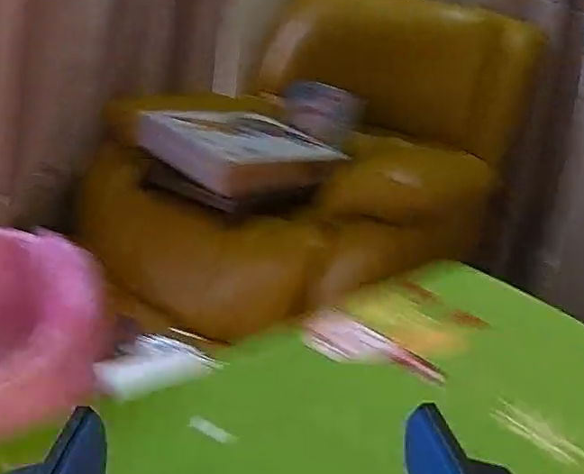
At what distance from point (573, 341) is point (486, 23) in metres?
1.24

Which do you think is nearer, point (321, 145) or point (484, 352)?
point (484, 352)

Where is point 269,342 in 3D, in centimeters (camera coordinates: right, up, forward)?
(-1.5, -7.2, 37.6)

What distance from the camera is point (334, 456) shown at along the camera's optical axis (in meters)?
0.28

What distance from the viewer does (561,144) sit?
1517 mm

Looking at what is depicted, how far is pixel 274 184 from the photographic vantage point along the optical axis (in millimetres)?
1166

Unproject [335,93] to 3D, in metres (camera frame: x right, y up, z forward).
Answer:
(0.113, 0.366, 1.385)

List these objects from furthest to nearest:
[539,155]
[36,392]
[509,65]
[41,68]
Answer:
[539,155], [509,65], [41,68], [36,392]

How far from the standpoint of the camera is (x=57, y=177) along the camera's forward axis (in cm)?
141.6

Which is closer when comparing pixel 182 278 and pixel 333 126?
pixel 182 278

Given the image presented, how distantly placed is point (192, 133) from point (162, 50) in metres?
0.56

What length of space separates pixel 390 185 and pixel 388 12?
772 millimetres

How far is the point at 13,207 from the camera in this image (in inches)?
51.70

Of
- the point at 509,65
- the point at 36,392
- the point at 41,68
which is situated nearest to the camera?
the point at 36,392

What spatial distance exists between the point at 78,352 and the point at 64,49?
1209mm

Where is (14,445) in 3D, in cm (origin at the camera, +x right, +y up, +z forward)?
(-14.5, -10.8, 25.1)

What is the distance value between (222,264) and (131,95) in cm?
74.0

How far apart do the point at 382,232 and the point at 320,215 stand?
0.483 feet

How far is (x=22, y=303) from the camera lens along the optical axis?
0.41 m

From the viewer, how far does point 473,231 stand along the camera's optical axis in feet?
4.23

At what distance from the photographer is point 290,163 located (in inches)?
46.78

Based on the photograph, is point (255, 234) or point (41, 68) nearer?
point (255, 234)

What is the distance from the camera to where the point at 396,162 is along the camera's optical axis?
1056 mm
